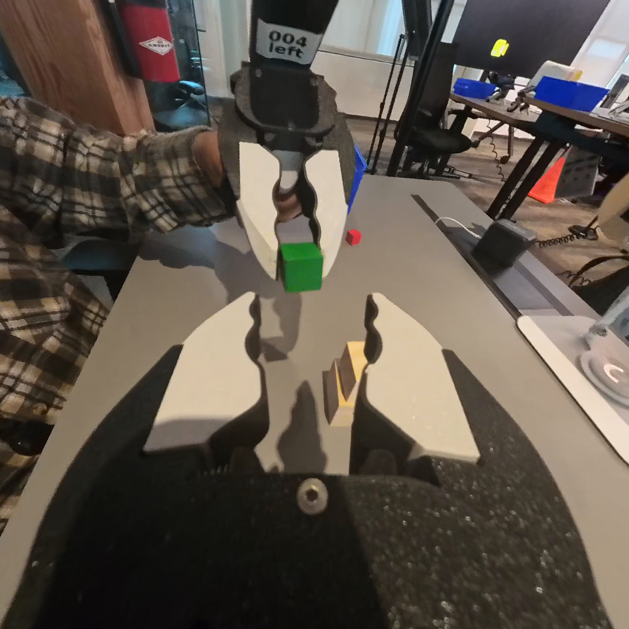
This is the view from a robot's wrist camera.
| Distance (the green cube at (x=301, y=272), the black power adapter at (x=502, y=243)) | 51.7cm |
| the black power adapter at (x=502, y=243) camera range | 51.1cm |
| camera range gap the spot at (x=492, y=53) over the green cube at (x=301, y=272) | 293.0cm |
